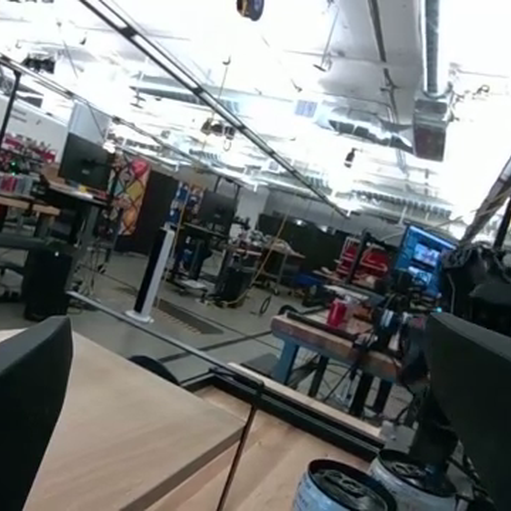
end-effector offset to the can near 337,488 = 0.07 metres right, 0.17 metres down, 0.11 metres forward
